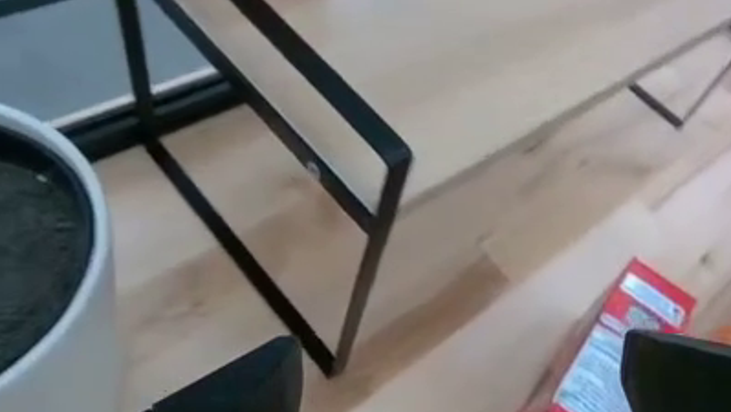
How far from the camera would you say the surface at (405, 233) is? It's about 400 millimetres away.
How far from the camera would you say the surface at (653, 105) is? It's about 538 millimetres away.
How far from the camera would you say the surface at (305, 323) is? It's about 348 millimetres away.
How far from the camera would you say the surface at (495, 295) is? It's about 381 millimetres away.
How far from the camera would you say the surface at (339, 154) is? It's about 234 millimetres away.
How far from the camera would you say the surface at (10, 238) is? It's about 221 millimetres away.
